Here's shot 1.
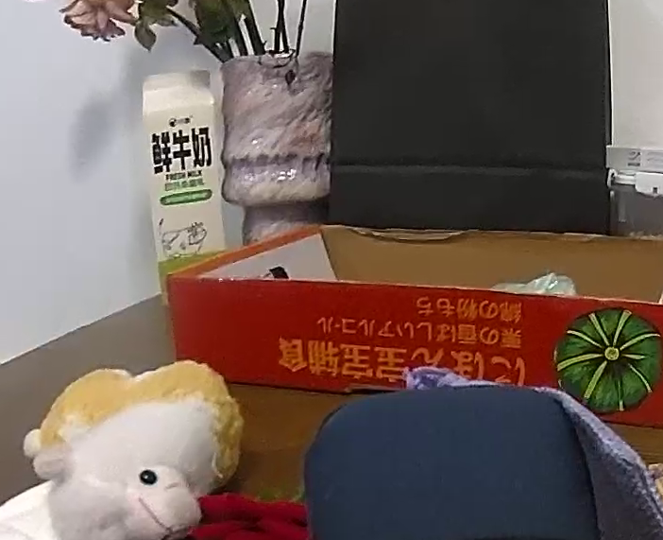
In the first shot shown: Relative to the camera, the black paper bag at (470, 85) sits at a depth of 58.7 cm.
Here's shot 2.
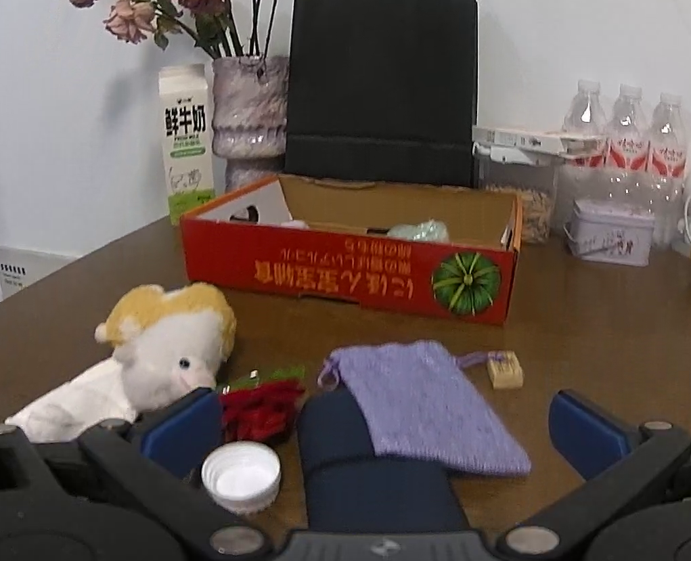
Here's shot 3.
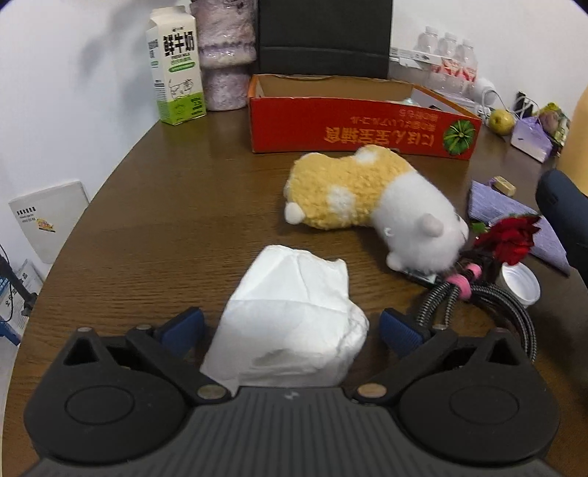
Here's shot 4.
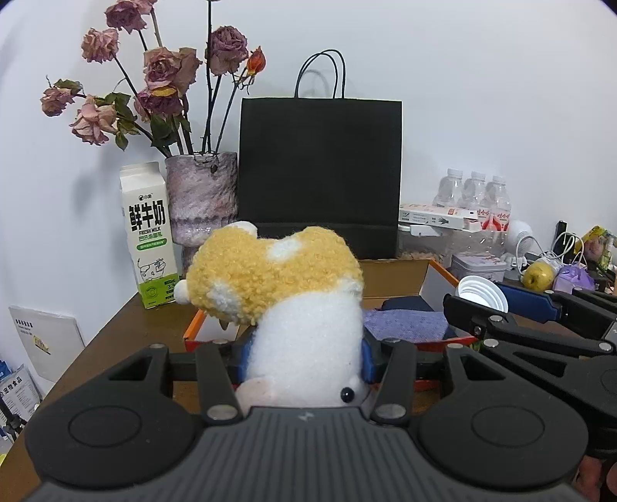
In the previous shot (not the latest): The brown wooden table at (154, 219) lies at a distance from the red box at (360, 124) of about 25.2 cm.
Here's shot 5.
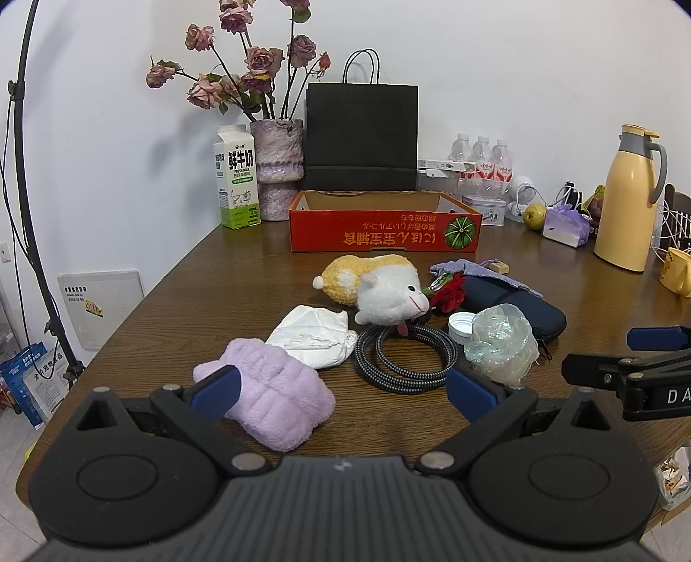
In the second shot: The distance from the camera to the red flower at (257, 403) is 26.8 cm.
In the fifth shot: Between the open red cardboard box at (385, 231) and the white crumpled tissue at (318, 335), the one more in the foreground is the white crumpled tissue.
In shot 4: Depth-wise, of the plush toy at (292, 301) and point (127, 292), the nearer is the plush toy at (292, 301).
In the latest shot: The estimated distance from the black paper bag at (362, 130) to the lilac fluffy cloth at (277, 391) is 63.5 cm.
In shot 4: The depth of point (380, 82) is 47.0 cm.
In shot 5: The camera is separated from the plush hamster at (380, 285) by 27.0 cm.
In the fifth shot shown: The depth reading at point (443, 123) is 75.0 cm.
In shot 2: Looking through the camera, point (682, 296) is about 46.2 cm away.
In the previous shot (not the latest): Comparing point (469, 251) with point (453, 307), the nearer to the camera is point (453, 307).
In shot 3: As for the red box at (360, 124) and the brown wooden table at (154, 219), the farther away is the red box.
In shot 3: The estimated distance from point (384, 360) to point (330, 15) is 53.9 cm.
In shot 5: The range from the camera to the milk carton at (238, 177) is 64.0 cm.
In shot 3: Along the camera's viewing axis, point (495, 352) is 7.4 cm out.
